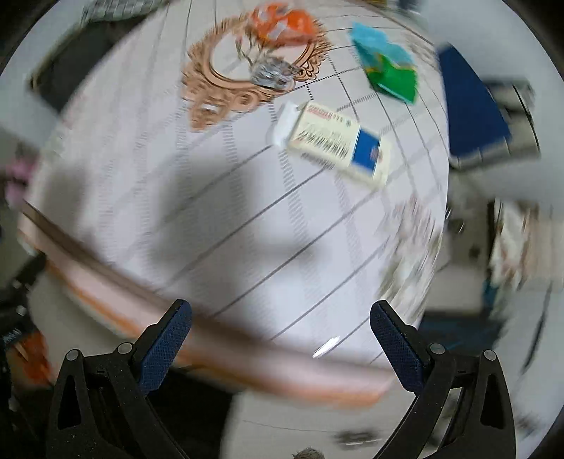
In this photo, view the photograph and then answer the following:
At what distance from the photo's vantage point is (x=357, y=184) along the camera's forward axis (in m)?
0.247

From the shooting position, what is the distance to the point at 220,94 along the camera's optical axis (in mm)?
235

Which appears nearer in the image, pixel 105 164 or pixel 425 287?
pixel 105 164

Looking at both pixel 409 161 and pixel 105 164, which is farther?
pixel 409 161

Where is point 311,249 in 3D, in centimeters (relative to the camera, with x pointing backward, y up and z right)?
(-23.7, -1.0, 3.6)

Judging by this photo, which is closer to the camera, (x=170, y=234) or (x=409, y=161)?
(x=170, y=234)

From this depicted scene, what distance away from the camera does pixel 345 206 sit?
244mm

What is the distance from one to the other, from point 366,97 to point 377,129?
59 millimetres

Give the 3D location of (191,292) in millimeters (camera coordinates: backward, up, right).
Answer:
(-222, -57, -96)

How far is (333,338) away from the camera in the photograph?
237 millimetres

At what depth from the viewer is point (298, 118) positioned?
0.244 metres

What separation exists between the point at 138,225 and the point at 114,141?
0.139 meters

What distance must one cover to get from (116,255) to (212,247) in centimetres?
13.0

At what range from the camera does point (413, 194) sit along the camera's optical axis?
257 millimetres

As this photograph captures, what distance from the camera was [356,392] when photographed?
240 millimetres

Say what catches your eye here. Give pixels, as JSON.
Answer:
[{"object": "blue panel", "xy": [472, 106]}]

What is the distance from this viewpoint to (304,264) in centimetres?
23.6

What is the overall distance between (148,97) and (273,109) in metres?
0.189
